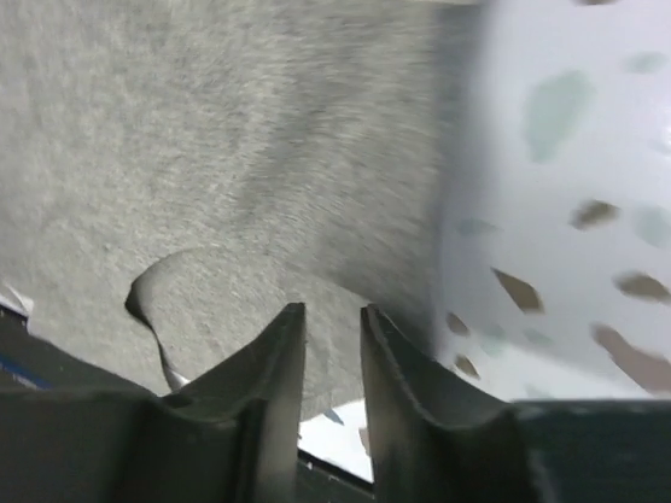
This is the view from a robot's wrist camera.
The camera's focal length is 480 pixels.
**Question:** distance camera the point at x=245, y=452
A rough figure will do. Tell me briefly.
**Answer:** The distance from the camera to the point at x=245, y=452 is 0.06 meters.

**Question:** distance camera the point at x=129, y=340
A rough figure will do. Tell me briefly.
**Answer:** The distance from the camera to the point at x=129, y=340 is 0.25 meters.

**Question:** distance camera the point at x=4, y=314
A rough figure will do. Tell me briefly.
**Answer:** The distance from the camera to the point at x=4, y=314 is 0.30 meters.

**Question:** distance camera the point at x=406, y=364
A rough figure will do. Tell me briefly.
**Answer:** The distance from the camera to the point at x=406, y=364 is 0.09 meters.

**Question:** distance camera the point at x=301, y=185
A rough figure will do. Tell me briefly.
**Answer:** The distance from the camera to the point at x=301, y=185 is 0.15 meters.

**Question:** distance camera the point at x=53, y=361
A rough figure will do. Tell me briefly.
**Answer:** The distance from the camera to the point at x=53, y=361 is 0.30 meters.

